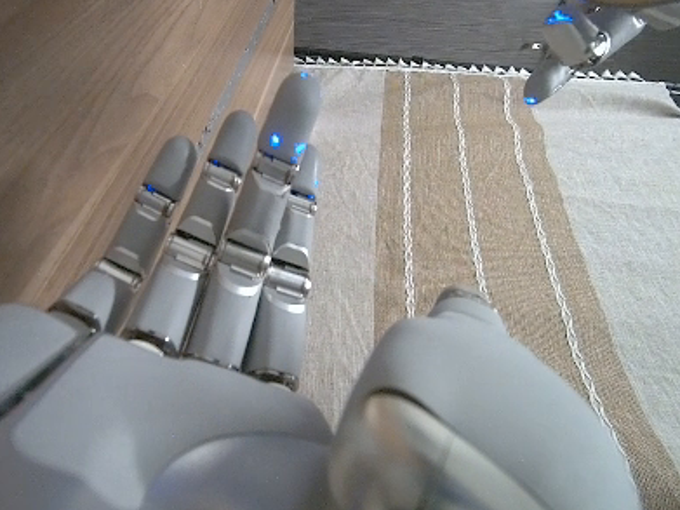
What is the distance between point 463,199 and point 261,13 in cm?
44.3

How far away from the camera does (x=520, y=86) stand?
0.99 meters

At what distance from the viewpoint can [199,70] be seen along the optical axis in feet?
1.18

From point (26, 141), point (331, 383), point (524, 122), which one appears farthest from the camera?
point (524, 122)

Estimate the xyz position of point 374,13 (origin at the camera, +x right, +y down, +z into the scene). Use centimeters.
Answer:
(12.8, -96.1, 175.8)

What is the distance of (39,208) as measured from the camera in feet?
0.56

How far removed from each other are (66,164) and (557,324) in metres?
0.62

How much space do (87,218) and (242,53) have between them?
1.180ft

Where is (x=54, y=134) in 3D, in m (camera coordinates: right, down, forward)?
(-0.147, -0.058, 0.177)

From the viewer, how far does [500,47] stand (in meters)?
1.81

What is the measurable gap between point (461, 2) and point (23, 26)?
191.1cm

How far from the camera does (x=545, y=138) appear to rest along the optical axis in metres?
0.88

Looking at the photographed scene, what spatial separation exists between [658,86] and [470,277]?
730mm

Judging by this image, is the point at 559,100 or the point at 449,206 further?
the point at 559,100

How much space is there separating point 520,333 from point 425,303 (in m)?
0.13

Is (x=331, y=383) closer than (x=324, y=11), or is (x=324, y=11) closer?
(x=331, y=383)

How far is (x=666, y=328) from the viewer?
0.62m

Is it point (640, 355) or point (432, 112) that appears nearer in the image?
point (640, 355)

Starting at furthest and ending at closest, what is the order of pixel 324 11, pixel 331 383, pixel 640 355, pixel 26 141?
1. pixel 324 11
2. pixel 640 355
3. pixel 331 383
4. pixel 26 141

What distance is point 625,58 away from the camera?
1.83m

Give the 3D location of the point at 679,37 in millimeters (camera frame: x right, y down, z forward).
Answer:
(1264, -767, 1795)

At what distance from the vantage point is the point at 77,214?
0.20 m

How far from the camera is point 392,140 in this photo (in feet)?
2.75
